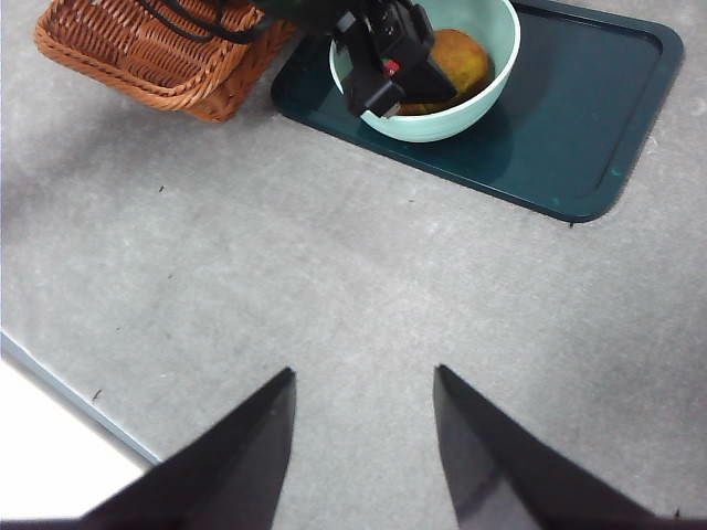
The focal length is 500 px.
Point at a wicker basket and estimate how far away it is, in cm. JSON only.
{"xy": [112, 41], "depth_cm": 44.9}
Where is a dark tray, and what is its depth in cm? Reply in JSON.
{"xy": [554, 149], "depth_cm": 33.2}
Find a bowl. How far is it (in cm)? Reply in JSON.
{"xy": [489, 21], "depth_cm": 33.0}
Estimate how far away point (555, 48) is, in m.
0.363
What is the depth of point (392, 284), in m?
0.323
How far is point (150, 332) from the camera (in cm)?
34.6
